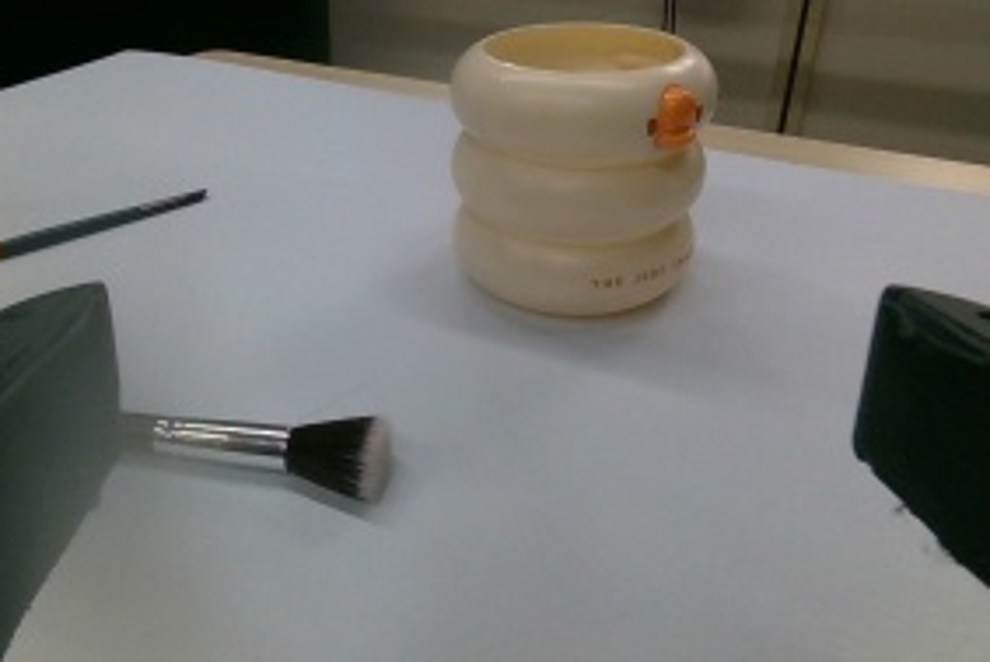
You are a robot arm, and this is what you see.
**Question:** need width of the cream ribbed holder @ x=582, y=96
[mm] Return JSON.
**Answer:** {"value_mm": 95}

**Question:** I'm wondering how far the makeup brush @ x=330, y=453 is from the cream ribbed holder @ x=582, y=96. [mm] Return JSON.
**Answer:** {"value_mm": 144}

